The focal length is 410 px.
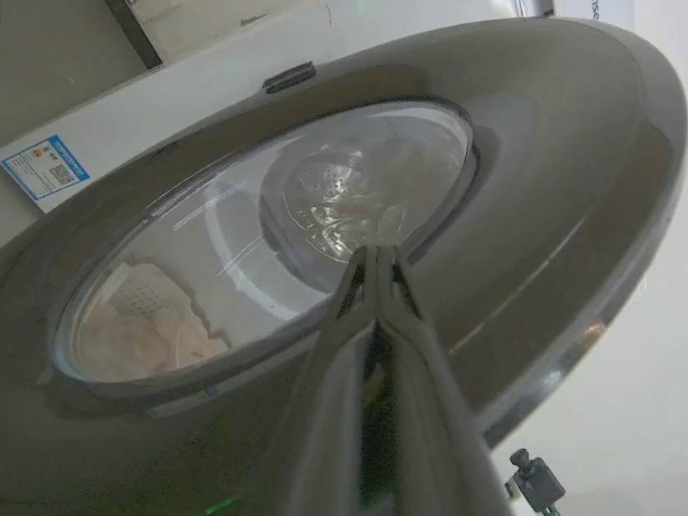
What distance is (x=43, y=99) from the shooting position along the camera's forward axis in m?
0.665

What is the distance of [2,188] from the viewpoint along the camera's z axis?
58.9cm

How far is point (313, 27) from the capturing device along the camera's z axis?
1.426ft

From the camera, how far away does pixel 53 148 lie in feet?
1.945

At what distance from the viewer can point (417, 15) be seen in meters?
0.411

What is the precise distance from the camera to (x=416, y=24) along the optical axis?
415 mm

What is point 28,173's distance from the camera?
621 millimetres

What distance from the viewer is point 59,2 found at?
28.31 inches

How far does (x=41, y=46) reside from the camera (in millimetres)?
676

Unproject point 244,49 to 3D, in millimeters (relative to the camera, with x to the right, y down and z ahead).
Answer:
(-114, -238, 464)
